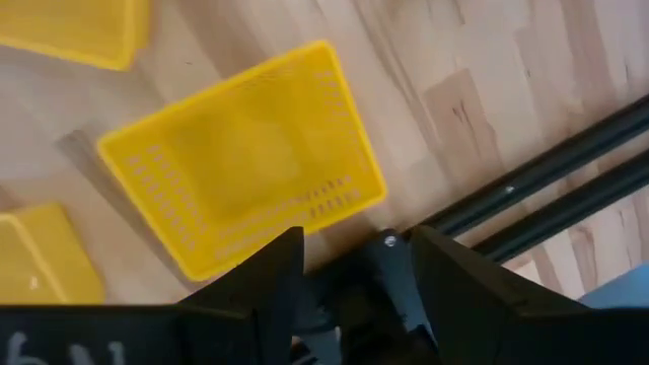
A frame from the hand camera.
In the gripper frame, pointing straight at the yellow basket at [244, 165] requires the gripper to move down.
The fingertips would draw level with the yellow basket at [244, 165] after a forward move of 16.3 centimeters.
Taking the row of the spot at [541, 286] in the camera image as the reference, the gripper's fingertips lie above it.
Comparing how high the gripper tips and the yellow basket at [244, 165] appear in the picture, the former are lower.
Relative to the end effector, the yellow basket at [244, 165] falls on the left.
